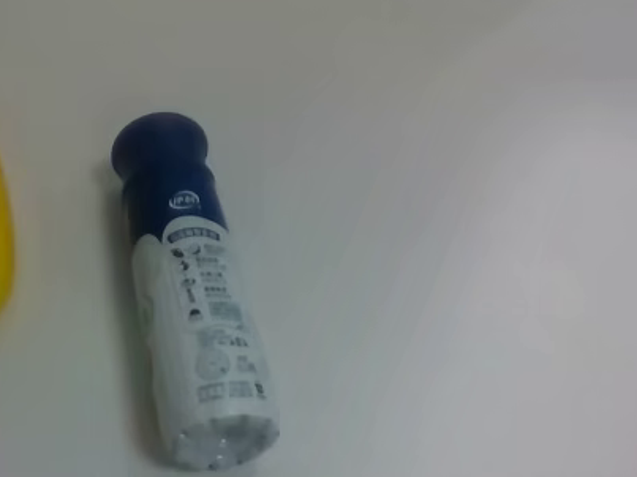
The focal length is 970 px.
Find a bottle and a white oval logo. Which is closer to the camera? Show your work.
Bottle: at (215, 401), depth ≈ 37.5 cm
White oval logo: at (184, 199), depth ≈ 43.3 cm
Depths: 37.5 < 43.3
Answer: bottle
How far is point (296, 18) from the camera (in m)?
0.585
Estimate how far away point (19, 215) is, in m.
0.486
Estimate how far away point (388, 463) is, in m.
0.417
